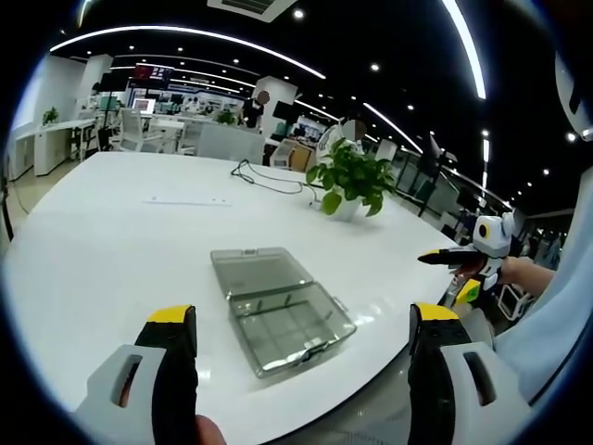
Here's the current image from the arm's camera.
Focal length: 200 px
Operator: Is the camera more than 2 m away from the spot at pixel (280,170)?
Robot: no
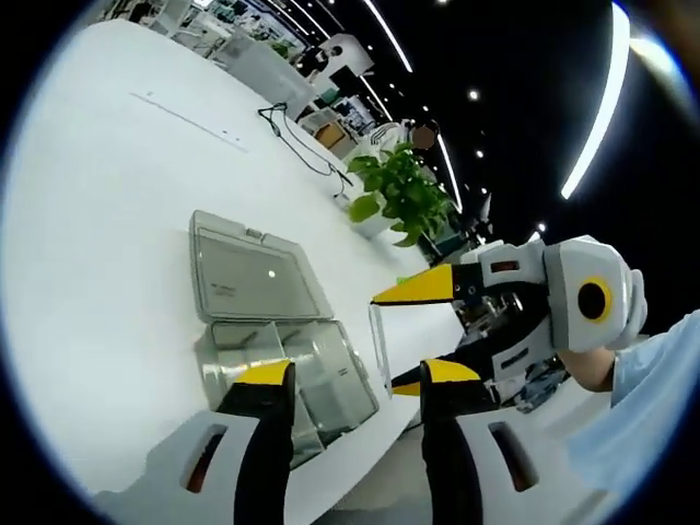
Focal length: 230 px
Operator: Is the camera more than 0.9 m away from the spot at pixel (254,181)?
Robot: no
